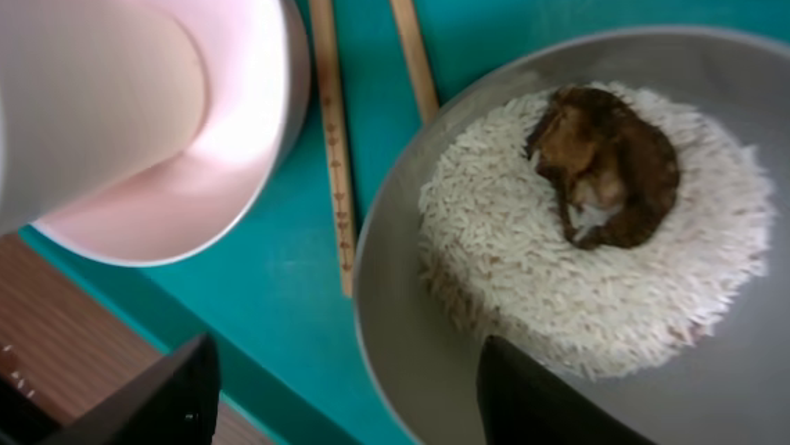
**Question:** A crop window starts centred on the image; to bring it closer to the pink bowl at (158,216), should it slide right or left?
**Answer:** Left.

**Question:** If this image were displayed mirrored, would the part of the grey bowl at (715,398) show up on the left or right half?
**Answer:** Left.

**Question:** Would the grey bowl at (715,398) appear on the right or left if this photo were shown mirrored?
**Answer:** Left.

